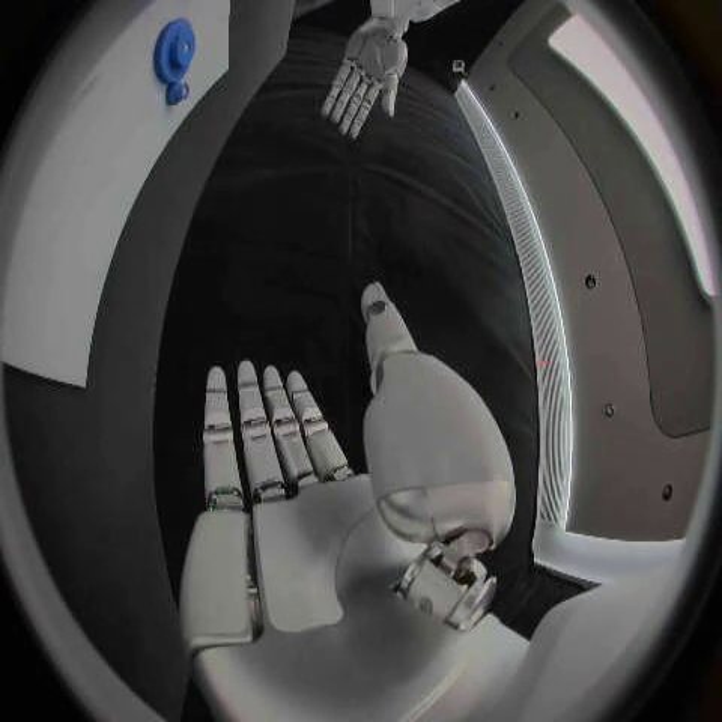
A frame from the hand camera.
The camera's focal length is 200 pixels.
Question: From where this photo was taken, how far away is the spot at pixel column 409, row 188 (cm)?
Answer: 89.9 centimeters.

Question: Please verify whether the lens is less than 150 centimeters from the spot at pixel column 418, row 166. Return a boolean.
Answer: True

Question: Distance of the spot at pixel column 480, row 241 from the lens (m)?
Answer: 0.982 meters.

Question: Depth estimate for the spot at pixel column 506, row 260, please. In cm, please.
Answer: 103.4 centimeters.

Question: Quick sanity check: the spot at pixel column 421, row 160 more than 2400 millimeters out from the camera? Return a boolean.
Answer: False

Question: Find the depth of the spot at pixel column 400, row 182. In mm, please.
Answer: 888 millimeters.

